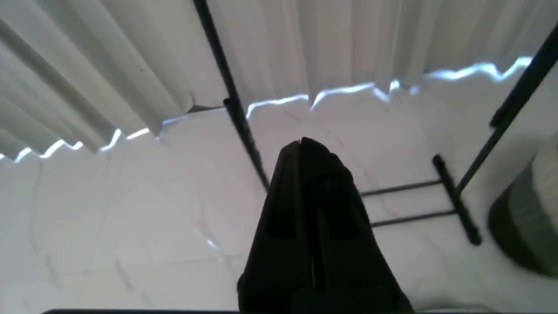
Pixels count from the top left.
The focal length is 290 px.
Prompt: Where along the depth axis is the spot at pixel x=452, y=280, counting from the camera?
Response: The spot at pixel x=452, y=280 lies at roughly 100.8 centimeters from the camera.

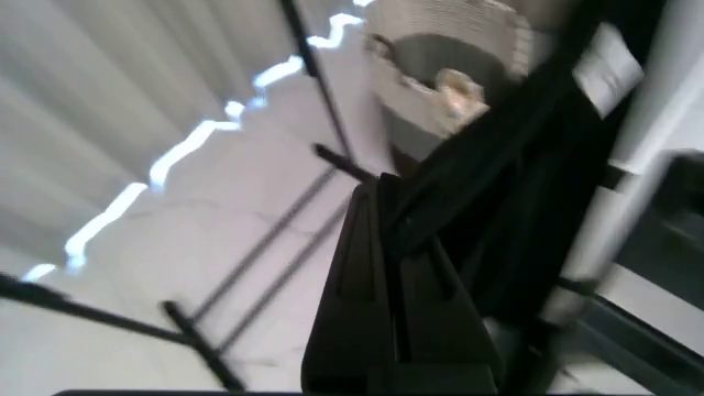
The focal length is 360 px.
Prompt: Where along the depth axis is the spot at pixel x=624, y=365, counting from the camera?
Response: The spot at pixel x=624, y=365 lies at roughly 40.4 centimeters from the camera.

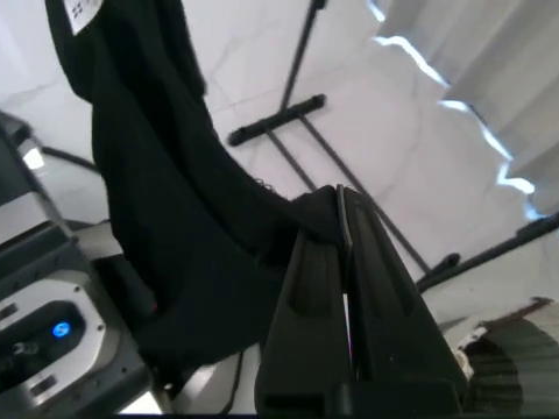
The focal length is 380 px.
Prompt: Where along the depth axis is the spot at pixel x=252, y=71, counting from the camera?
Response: The spot at pixel x=252, y=71 lies at roughly 138.1 centimeters from the camera.

